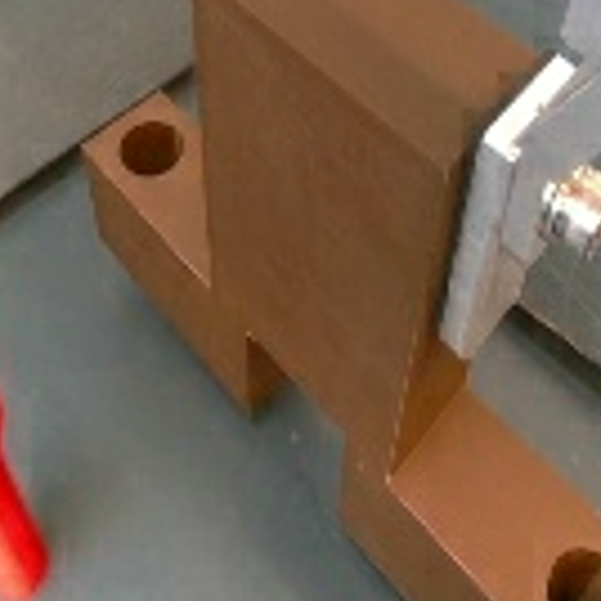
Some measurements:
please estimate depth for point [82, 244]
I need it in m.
0.252m.

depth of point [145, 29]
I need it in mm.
286mm.

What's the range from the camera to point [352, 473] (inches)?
7.1in.

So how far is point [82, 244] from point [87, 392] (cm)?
5.1cm.

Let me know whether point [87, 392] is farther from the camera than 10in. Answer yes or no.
No.

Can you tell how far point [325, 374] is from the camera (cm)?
16.9cm.

